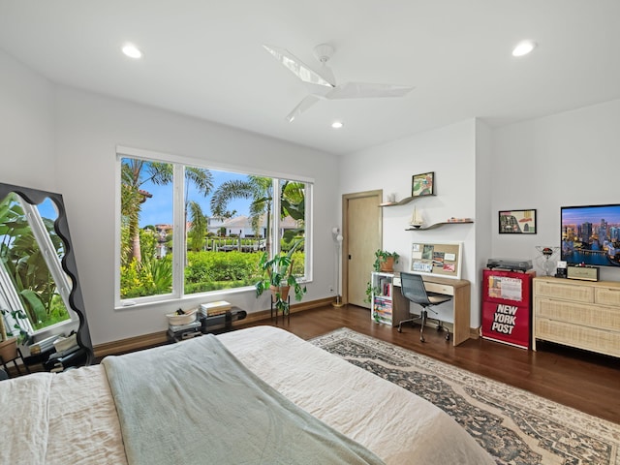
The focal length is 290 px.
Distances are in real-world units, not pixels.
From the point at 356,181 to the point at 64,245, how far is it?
13.3 ft

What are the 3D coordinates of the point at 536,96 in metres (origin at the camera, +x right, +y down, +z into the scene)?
(2.33, -1.40, 2.96)

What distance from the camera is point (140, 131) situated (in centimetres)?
322

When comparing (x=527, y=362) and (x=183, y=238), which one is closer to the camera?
(x=527, y=362)

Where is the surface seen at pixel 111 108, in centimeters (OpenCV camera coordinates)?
(-209, -131, 303)

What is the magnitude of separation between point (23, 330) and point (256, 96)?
2.81 m

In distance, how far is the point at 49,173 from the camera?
268cm

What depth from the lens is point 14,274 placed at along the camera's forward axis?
216 centimetres

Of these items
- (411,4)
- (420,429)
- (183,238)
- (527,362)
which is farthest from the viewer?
(183,238)

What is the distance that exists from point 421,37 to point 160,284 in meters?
3.61

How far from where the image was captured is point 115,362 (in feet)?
4.82

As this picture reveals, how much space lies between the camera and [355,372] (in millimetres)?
1383

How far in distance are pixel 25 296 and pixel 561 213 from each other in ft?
17.4

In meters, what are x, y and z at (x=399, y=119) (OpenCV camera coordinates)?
(1.14, -1.43, 3.64)

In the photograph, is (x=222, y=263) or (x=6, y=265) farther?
(x=222, y=263)

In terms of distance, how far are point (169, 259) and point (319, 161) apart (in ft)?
9.50

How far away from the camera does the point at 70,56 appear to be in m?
2.33

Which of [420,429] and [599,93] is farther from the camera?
[599,93]

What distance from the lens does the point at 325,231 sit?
16.9 feet

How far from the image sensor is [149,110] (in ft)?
10.8

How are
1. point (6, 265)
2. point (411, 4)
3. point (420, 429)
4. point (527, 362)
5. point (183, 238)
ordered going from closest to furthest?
point (420, 429), point (411, 4), point (6, 265), point (527, 362), point (183, 238)

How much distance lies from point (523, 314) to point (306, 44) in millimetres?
3558

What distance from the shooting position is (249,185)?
4301mm
